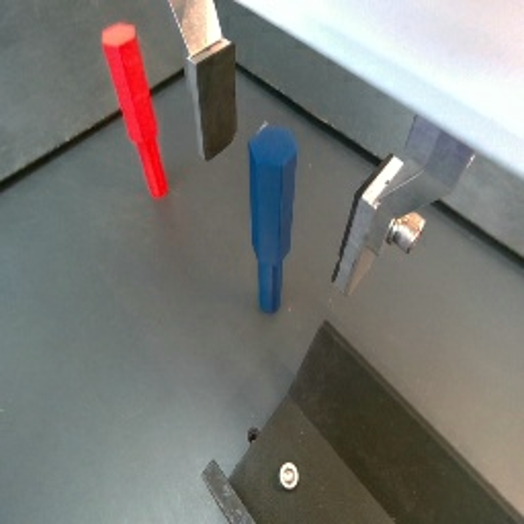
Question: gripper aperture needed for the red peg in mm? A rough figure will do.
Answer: 19 millimeters

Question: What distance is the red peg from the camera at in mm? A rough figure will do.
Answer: 194 millimeters

